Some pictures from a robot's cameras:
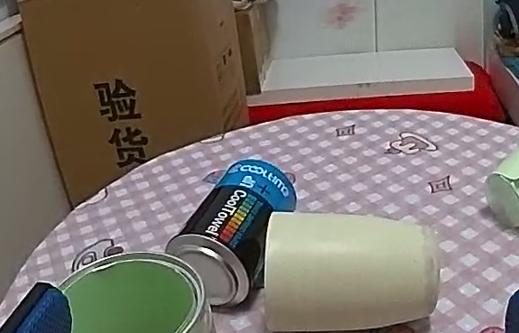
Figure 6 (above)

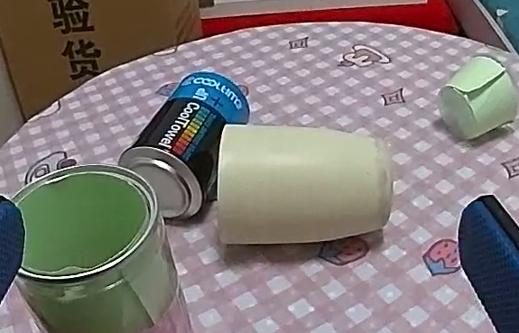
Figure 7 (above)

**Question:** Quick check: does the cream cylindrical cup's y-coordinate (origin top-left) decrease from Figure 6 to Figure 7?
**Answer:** Yes

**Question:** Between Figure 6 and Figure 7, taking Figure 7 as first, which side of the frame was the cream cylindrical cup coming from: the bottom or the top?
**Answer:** The top

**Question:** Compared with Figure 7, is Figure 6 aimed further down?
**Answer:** No

